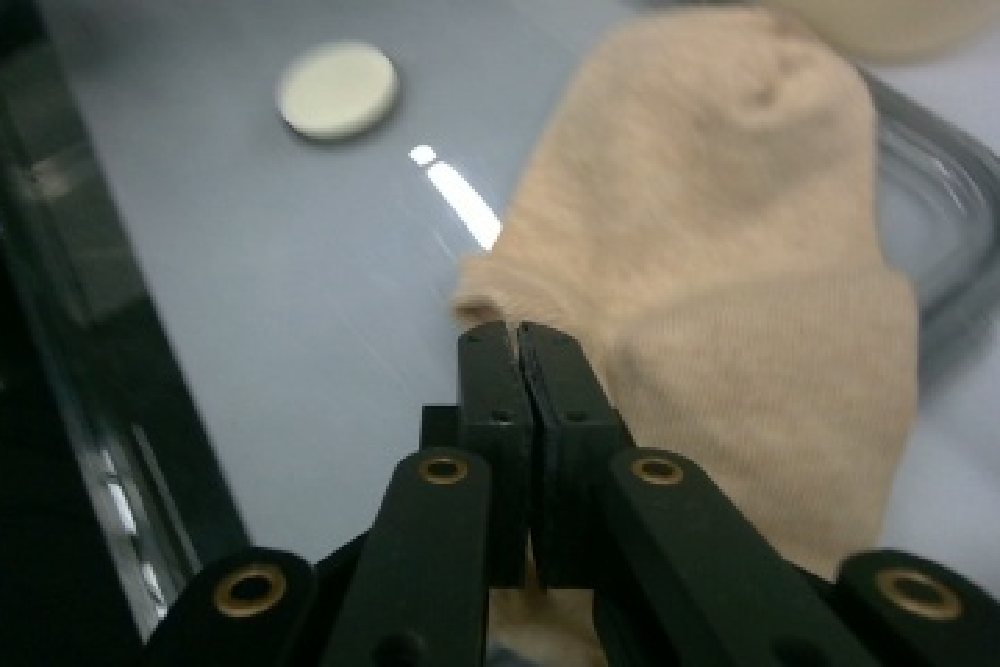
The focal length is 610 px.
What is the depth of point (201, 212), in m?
0.168
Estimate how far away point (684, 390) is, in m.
0.092
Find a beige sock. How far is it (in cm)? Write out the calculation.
Pixel: (687, 245)
Edge pixels: (553, 117), (915, 380)
Size in the image = sqrt((915 - 553)^2 + (380 - 117)^2) = 447 px
Physical size ≈ 8.5 cm
Depth = focal length * physical size / size in the image = 610 * 8.5 / 447 = 11.6 cm
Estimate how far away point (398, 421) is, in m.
0.132
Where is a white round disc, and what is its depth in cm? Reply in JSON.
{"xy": [340, 81], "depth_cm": 17.7}
